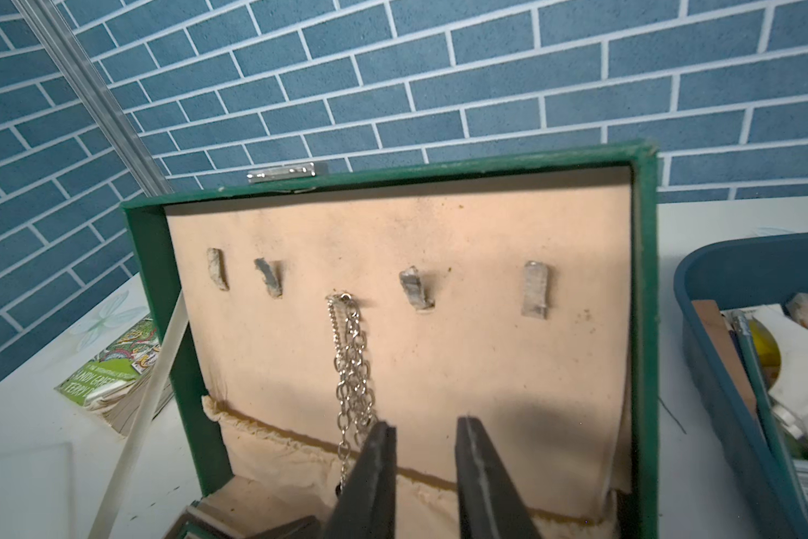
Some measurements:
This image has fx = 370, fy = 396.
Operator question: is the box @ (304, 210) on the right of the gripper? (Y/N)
N

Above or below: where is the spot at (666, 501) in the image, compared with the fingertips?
below

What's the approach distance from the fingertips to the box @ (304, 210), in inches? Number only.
3.3

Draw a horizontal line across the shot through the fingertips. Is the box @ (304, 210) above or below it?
above

